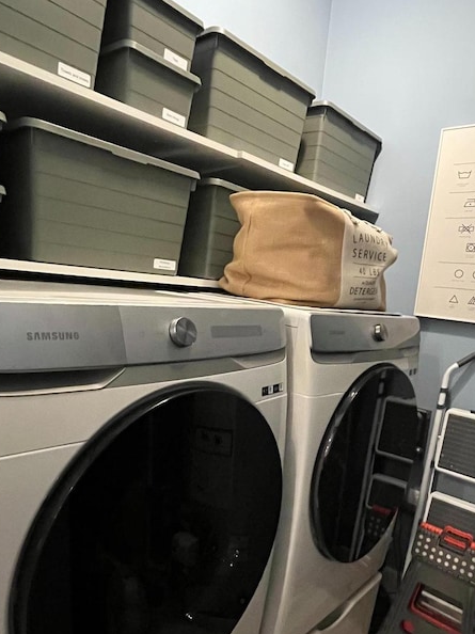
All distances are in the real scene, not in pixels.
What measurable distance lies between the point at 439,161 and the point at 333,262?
0.85 m

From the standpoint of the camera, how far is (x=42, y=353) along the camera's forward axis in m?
0.62

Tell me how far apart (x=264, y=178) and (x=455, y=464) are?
4.03 feet

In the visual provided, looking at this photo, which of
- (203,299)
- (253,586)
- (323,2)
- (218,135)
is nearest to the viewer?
(253,586)

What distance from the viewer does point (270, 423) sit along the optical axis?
97 cm

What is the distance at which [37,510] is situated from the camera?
63cm

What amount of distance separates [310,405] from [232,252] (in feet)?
2.19

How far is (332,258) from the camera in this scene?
4.30 ft

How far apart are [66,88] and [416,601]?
188 centimetres

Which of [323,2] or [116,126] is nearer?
[116,126]

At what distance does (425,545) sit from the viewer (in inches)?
60.6

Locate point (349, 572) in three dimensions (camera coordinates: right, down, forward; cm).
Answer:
(33, 75, 128)

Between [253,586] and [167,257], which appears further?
[167,257]

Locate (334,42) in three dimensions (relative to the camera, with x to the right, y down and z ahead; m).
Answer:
(0.43, -1.19, 2.18)

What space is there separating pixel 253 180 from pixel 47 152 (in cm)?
79

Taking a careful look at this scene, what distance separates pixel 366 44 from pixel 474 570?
6.86 feet

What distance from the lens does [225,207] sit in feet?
4.89

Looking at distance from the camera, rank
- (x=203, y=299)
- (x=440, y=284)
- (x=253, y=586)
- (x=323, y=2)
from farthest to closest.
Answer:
1. (x=323, y=2)
2. (x=440, y=284)
3. (x=203, y=299)
4. (x=253, y=586)

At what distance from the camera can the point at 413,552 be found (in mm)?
1561

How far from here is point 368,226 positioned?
141 cm

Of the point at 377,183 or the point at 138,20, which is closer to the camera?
the point at 138,20

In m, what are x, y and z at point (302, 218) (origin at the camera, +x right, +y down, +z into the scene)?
(0.18, -0.27, 1.33)

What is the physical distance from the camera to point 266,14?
191cm
